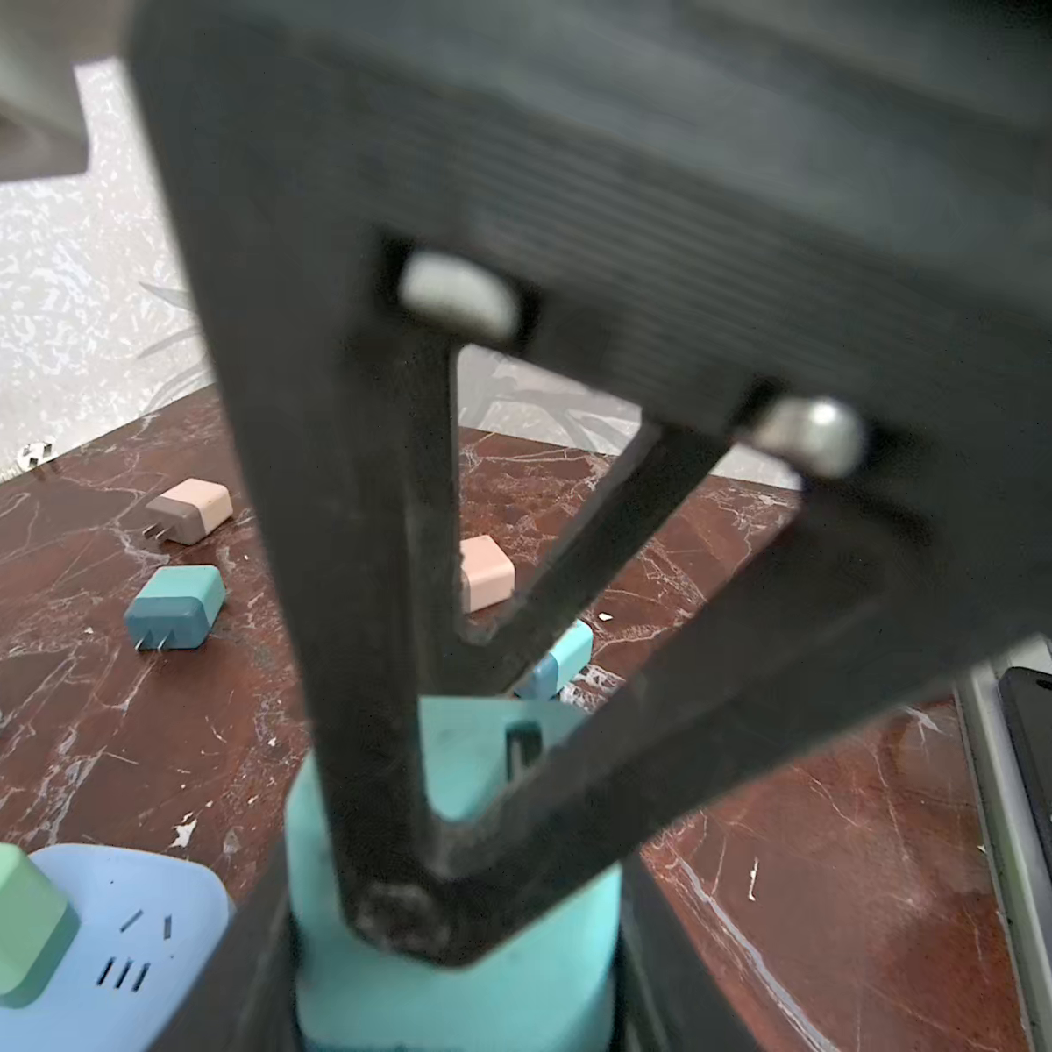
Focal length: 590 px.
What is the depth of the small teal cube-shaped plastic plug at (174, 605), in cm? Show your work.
Actual size ≈ 4.9 cm
Edge pixels: (174, 565), (174, 648)
Apparent size = 648 - 565 = 83 px
Distance = focal length · actual size / apparent size = 590 · 4.9 / 83 = 34.8 cm
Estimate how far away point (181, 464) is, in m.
0.543
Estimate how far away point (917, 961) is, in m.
0.212
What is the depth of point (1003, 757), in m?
0.268
